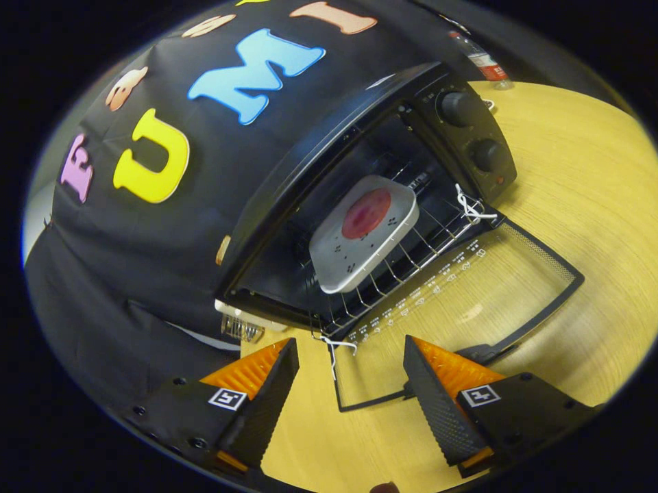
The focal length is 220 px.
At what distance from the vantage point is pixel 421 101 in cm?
12.2

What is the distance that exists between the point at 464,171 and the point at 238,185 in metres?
0.613

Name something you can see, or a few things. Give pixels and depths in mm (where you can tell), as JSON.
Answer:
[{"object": "white square plate", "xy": [361, 239]}, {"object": "wire rack", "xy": [413, 256]}, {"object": "plastic bottle", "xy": [484, 62]}, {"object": "black toaster oven", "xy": [334, 137], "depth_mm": 138}]

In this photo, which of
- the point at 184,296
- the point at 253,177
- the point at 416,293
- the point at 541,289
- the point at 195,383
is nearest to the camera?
the point at 195,383

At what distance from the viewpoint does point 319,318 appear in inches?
9.95

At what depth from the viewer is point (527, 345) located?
11.4cm

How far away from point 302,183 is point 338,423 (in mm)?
319

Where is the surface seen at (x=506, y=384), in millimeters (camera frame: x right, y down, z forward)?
(71, 65, 52)

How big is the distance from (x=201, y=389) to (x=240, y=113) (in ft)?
2.269

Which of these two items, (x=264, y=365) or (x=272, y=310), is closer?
(x=264, y=365)

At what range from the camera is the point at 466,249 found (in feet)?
0.683

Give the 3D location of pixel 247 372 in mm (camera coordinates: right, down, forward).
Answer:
(-45, 74, 95)

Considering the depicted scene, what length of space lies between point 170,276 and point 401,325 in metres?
0.881

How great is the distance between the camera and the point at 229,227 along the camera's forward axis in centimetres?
68.1

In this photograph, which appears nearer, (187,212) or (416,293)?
(416,293)

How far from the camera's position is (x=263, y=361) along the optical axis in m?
0.108

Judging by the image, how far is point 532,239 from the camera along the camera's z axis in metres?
0.124

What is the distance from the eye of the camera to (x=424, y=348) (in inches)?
4.53
